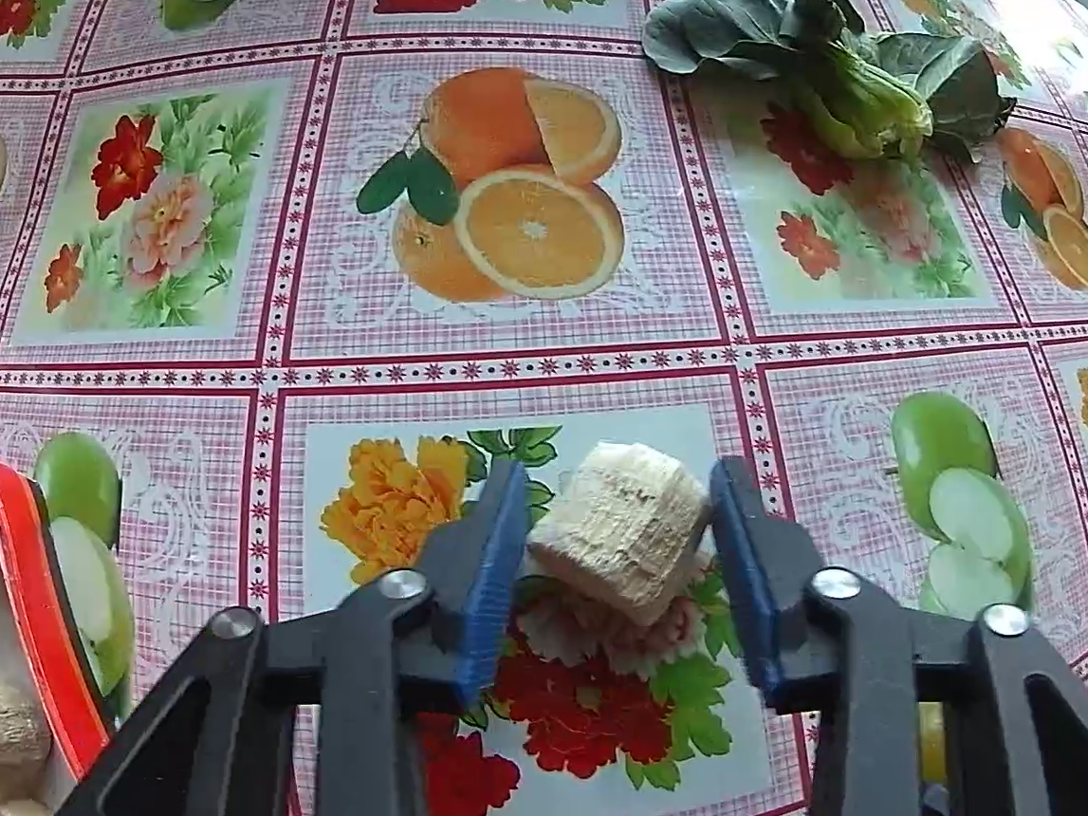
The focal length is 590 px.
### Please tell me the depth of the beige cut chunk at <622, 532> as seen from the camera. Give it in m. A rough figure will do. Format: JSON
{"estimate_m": 0.10}

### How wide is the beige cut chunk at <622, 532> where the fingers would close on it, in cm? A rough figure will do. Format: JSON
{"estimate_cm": 3}

